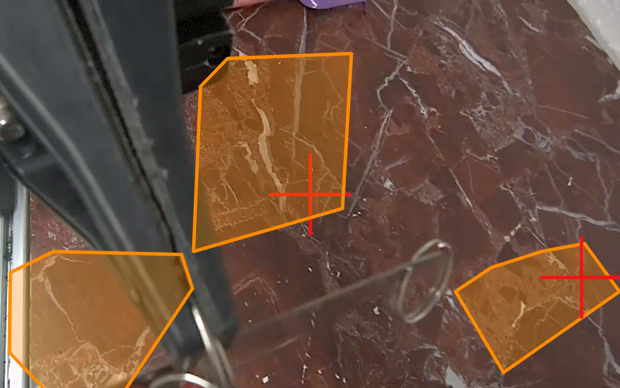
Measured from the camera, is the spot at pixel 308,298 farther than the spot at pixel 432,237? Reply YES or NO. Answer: NO
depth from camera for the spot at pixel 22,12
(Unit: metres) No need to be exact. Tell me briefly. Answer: Roughly 0.06 m from the viewpoint.
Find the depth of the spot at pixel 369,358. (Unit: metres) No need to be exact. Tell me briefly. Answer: Roughly 0.40 m from the viewpoint.
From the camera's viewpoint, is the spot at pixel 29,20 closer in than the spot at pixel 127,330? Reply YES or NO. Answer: YES
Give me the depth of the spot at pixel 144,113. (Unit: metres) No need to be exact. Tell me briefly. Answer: Depth: 0.07 m.
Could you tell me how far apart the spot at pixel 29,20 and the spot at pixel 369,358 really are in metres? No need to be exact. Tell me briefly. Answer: About 0.38 m.
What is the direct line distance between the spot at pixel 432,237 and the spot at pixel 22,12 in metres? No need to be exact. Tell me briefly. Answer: 0.44 m
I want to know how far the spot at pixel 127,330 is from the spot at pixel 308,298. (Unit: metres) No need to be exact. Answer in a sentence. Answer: It comes to 0.15 m.
